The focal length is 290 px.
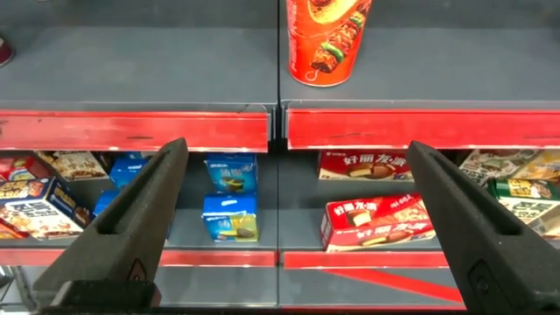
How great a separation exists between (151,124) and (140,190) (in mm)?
207

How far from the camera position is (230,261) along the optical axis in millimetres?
606

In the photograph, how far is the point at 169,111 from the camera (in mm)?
281

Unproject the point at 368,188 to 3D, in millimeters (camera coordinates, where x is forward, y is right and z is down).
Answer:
(674, 215, 75)

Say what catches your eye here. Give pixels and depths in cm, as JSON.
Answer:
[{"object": "red chip can", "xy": [328, 39], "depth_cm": 25.6}]

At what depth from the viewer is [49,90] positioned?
0.29m

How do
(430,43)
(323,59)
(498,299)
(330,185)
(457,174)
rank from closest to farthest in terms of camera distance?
(498,299) < (457,174) < (323,59) < (430,43) < (330,185)

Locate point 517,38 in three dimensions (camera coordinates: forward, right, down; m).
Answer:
(0.351, 0.298, -0.147)

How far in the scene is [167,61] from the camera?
320 mm

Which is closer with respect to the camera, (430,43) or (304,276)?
(430,43)

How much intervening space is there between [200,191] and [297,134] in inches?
16.99

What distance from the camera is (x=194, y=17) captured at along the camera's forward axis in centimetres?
37.5

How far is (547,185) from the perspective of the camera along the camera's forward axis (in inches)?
20.56

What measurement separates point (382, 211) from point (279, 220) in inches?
8.60

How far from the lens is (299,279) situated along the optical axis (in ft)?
2.79

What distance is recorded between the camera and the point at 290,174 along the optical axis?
0.70 metres

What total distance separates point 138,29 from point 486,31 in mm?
441

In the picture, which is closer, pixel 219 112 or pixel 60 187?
pixel 219 112
